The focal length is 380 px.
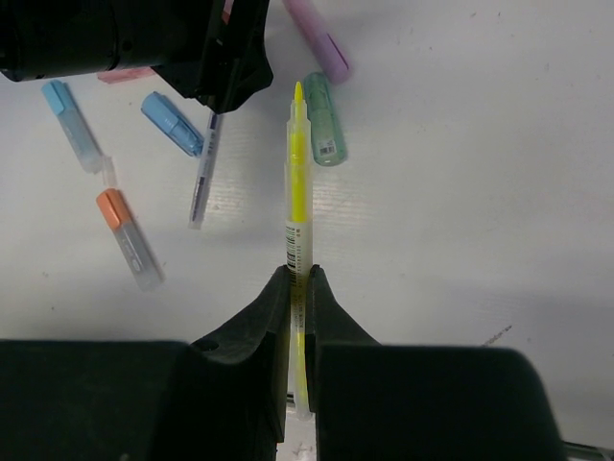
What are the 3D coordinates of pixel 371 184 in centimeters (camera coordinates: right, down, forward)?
(5.0, -3.8, 33.5)

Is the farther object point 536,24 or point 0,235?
point 0,235

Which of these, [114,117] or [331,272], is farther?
[114,117]

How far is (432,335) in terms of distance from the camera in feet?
1.06

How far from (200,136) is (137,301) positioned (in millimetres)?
187

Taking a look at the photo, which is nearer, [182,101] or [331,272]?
[331,272]

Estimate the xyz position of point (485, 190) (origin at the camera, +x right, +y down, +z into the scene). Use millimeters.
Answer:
(141, -31, 310)

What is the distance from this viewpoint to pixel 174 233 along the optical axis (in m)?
0.39

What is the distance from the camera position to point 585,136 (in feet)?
0.95

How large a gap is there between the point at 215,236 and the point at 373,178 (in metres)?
0.17

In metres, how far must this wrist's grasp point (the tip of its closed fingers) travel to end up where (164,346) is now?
0.12

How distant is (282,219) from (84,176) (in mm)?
243

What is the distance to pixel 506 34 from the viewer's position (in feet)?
1.00

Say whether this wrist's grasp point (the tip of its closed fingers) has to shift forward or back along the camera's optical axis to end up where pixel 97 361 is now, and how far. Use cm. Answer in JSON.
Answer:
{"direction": "back", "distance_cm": 11.6}

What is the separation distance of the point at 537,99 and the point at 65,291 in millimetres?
513

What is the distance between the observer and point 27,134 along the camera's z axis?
0.44m

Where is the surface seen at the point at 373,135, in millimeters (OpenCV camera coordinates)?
(52, -82, 335)

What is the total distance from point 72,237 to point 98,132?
12.3 cm

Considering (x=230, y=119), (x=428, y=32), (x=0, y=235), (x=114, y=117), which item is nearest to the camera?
(x=428, y=32)

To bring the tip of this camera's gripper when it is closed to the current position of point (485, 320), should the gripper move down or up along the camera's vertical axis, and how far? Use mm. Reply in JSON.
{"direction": "down", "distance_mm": 58}

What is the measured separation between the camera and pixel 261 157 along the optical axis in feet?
1.19

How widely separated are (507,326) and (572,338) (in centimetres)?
4.7

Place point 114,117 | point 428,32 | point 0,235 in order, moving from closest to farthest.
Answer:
point 428,32
point 114,117
point 0,235

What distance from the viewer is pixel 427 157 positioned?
32.3 cm

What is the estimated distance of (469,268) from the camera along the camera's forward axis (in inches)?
12.35

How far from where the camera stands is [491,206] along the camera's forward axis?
1.014ft

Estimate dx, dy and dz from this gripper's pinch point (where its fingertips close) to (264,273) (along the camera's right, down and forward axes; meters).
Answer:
(-0.043, 0.025, 0.213)
